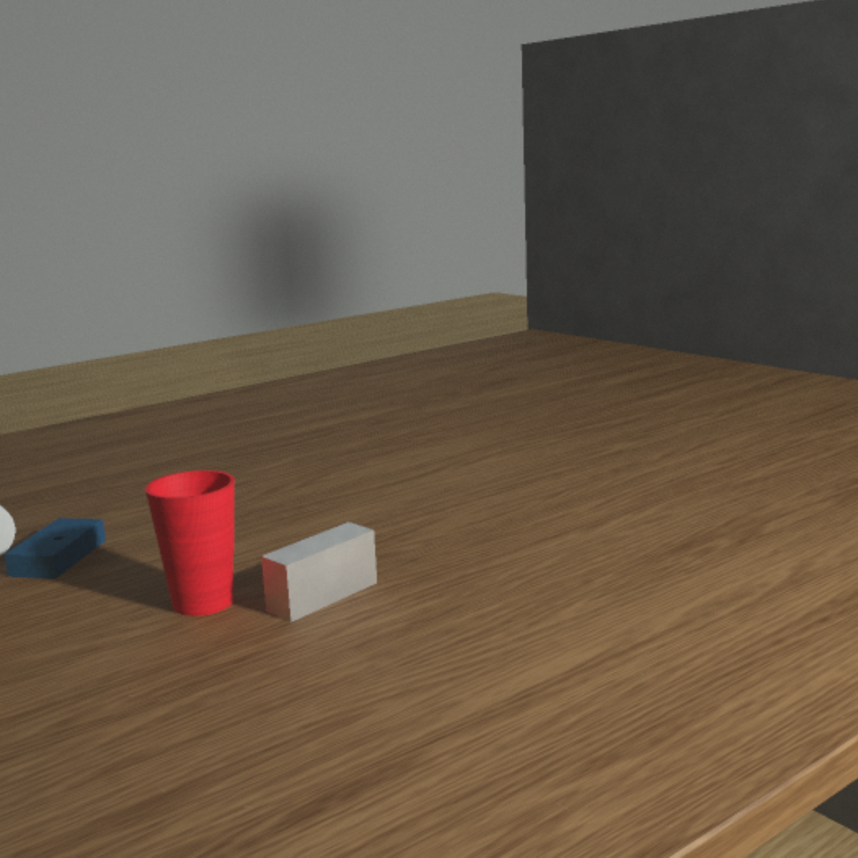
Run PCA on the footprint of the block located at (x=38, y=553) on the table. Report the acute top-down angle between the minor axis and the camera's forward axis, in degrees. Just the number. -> 79
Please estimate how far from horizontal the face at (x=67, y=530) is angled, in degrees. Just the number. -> 1
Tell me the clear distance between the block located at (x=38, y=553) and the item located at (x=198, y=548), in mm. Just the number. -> 127
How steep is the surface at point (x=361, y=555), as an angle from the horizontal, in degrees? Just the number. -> 90
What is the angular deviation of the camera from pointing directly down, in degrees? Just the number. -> 75
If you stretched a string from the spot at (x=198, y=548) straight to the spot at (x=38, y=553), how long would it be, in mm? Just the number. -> 193
